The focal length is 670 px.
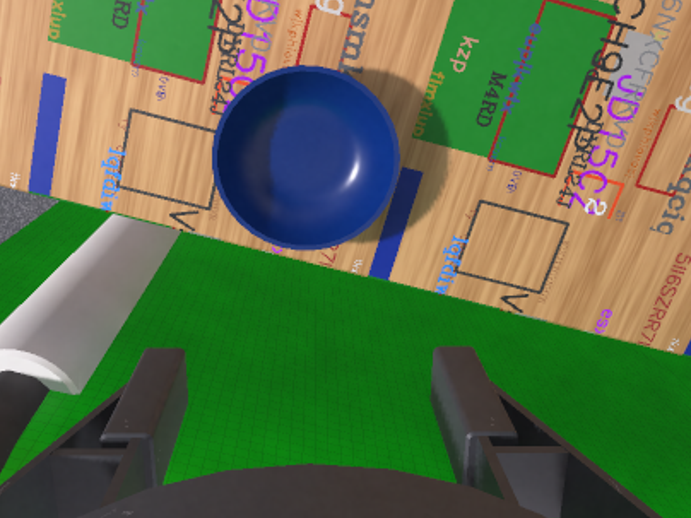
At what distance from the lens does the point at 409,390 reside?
0.536 metres

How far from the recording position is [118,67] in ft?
1.194

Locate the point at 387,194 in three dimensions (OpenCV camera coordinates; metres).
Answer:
(0.023, -0.035, 0.366)

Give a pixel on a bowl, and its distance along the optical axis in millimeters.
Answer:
(305, 158), 382 millimeters

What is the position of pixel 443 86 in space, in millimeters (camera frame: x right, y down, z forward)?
(55, -97, 375)

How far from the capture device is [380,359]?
0.571 meters

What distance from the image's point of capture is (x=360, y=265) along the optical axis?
41.1 cm

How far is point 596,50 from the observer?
372mm

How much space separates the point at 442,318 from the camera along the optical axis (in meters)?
0.695

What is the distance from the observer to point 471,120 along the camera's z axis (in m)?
0.383

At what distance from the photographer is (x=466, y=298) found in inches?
16.58
